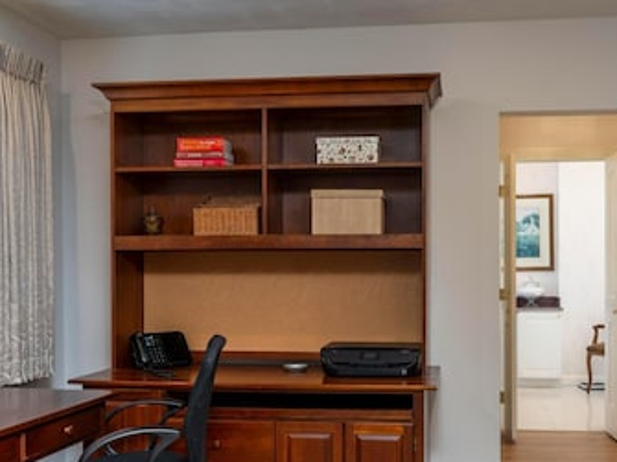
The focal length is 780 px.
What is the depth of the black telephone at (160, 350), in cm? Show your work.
Edges: (129, 353), (190, 350)
Real span across the line of sight ≈ 29.9 cm
Apparent span = √((190 - 129)² + (353 - 350)²) = 61 px
Depth = focal length × real span / apparent span = 780 × 29.9 / 61 = 382.3 cm
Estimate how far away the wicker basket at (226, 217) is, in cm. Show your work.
Edges: (192, 217), (260, 217)
Real span across the line of sight ≈ 32.8 cm
Apparent span = 260 - 192 = 68 px
Depth = focal length × real span / apparent span = 780 × 32.8 / 68 = 376.2 cm
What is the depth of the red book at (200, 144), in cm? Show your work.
Edges: (176, 144), (231, 144)
Real span across the line of sight ≈ 26.8 cm
Apparent span = 231 - 176 = 55 px
Depth = focal length × real span / apparent span = 780 × 26.8 / 55 = 380.1 cm
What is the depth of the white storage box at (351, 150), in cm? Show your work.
Edges: (315, 150), (379, 149)
Real span across the line of sight ≈ 30.7 cm
Apparent span = √((379 - 315)² + (150 - 149)²) = 64 px
Depth = focal length × real span / apparent span = 780 × 30.7 / 64 = 374.2 cm
